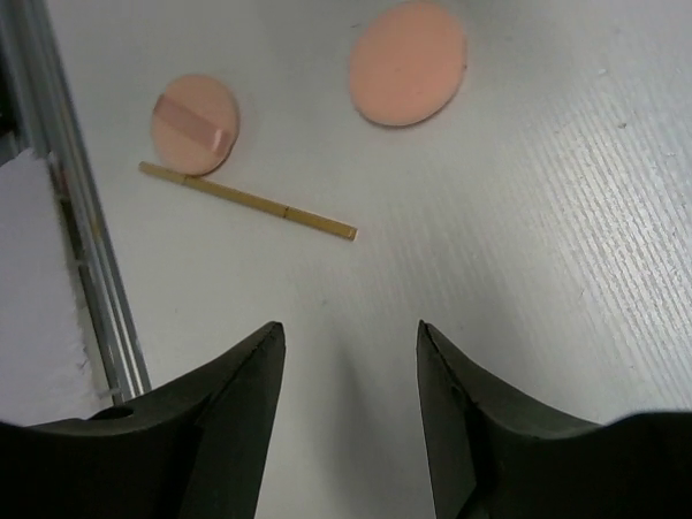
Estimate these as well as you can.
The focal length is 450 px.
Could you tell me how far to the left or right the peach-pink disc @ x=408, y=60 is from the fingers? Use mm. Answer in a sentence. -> With respect to the gripper tips, the lateral displacement of the peach-pink disc @ x=408, y=60 is 24 mm to the right.
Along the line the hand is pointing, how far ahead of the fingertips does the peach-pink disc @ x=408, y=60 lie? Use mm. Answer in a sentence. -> Along the tool axis, the peach-pink disc @ x=408, y=60 sits beyond the tool tip by 138 mm.
